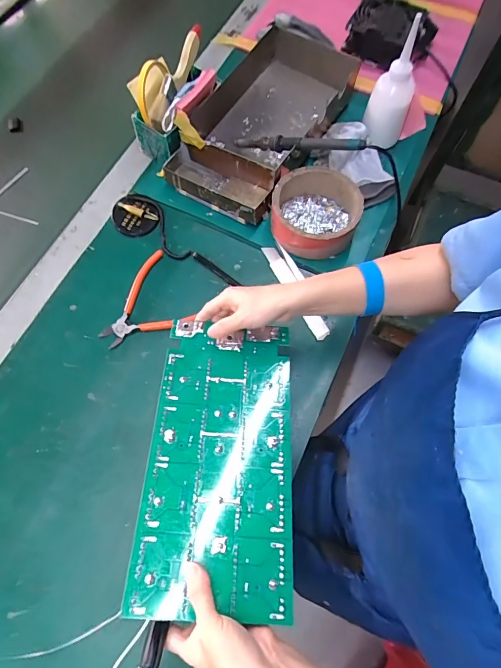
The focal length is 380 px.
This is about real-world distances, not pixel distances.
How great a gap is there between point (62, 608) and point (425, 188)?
4.679ft

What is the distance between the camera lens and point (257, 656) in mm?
285

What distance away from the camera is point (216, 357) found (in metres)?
0.43

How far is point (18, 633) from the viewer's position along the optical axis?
15.10 inches

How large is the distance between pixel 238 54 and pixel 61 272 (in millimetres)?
509

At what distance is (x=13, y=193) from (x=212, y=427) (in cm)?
48.7

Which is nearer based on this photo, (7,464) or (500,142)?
(7,464)

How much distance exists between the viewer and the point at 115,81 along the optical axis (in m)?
0.63

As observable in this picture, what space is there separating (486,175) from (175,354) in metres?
1.39

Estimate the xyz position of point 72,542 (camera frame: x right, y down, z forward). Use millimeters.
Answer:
(-192, 225, 410)

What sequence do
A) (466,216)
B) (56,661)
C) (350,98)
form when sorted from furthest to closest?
(466,216) > (350,98) > (56,661)

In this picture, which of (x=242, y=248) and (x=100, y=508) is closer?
(x=100, y=508)

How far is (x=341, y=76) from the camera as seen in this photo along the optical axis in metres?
0.71

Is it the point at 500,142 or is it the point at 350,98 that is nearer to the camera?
the point at 350,98

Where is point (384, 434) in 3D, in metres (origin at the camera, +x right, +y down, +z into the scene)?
(0.101, 0.075, 0.286)

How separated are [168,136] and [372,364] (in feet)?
3.10

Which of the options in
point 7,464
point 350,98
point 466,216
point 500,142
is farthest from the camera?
point 466,216

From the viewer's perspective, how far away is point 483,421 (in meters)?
0.22

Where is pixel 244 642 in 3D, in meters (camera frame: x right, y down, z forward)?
(-0.005, 0.235, 0.289)

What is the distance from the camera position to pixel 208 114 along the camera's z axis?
810 mm

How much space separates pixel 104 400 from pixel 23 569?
7.50 inches

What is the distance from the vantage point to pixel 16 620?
387 mm

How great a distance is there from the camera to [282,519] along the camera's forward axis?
1.143ft
